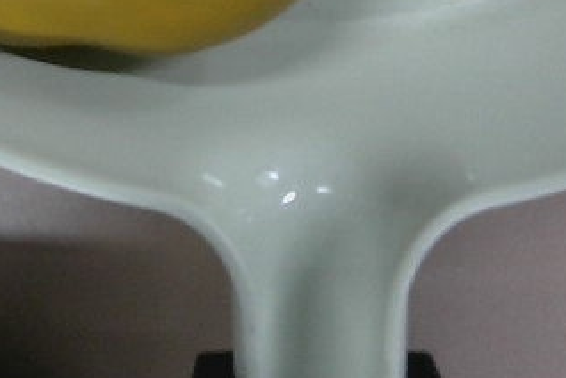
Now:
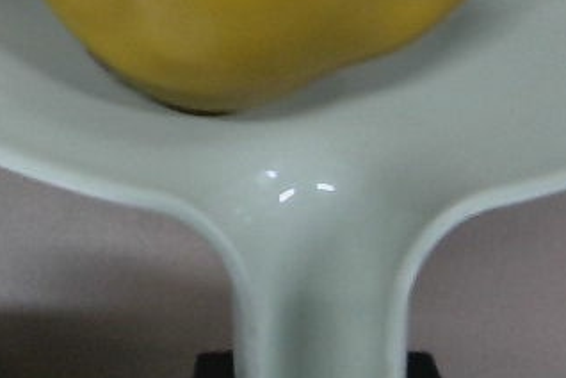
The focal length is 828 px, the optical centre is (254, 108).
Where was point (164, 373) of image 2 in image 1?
[185, 304]
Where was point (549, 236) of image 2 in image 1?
out of view
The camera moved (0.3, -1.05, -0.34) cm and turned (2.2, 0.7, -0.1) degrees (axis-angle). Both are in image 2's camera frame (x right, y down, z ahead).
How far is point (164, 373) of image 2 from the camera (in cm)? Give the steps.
Same point in image 1: (185, 304)
Lens distortion: small
Corrected for the turn = (185, 304) rotated by (-2.2, -0.7, 0.1) degrees = (174, 338)
Parallax in y = 338 − 373 = -35 px
Pixels from centre = 338 − 108 = 230 px
Depth = (focal length × move down − pixels from centre × move ahead) / parallax = (828 × (-1.05) − 230 × (-0.34)) / (-35) = (-869.4 − (-78.2)) / (-35) = -791.2 / (-35) = 22.6 cm
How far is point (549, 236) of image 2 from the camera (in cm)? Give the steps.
Same point in image 1: out of view, so can't triangulate
Depth by eye ≈ 21.1 cm
